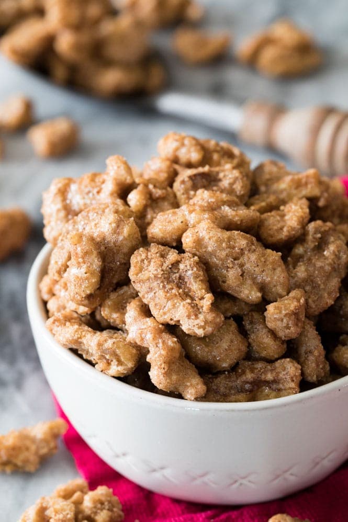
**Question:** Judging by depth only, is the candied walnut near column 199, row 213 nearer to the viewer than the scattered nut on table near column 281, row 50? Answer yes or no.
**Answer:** yes

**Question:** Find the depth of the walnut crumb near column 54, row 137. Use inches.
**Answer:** 15.5

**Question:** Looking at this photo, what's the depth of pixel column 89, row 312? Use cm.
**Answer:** 25.6

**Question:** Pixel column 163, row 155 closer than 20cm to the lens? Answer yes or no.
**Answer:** no

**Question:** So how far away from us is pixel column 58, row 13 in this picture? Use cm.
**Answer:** 40.9

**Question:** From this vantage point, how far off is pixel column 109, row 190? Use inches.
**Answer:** 10.3

